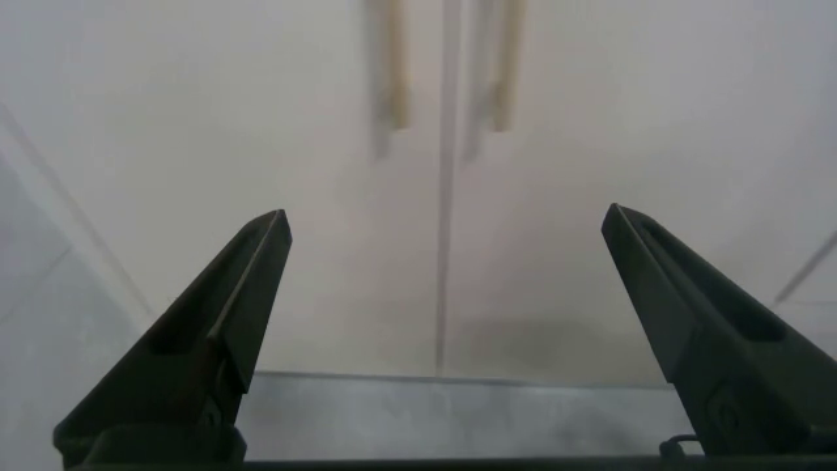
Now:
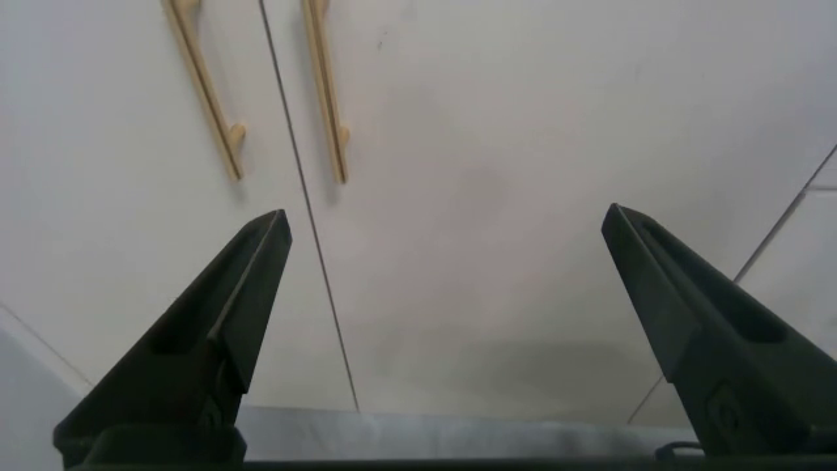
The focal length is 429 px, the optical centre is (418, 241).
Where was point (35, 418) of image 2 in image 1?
hidden
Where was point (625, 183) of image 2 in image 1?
[743, 141]
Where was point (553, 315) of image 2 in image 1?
hidden
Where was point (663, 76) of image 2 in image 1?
[800, 38]
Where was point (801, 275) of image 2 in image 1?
out of view
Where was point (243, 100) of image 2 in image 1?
[419, 62]
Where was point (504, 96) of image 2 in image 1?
[654, 58]
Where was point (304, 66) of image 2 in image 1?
[483, 30]
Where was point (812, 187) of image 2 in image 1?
out of view
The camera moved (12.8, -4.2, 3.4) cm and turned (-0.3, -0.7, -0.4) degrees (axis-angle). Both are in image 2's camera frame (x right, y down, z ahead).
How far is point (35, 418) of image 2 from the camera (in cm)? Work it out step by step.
In image 1: hidden, so can't triangulate
Depth by eye ≈ 58.9 cm
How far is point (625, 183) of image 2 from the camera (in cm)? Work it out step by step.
In image 1: (743, 141)
Lens distortion: small
Corrected for the turn = (743, 141) rotated by (0.3, 0.7, 0.4) degrees = (752, 140)
Disparity in x = 752 − 625 = 127 px
Pixels from centre = 752 − 418 = 334 px
Depth = (focal length × move right − pixels from centre × move ahead) / disparity = (429 × 12.8 − 334 × 3.4) / 127 = (5491.2 − 1135.6) / 127 = 4355.6 / 127 = 34.3 cm
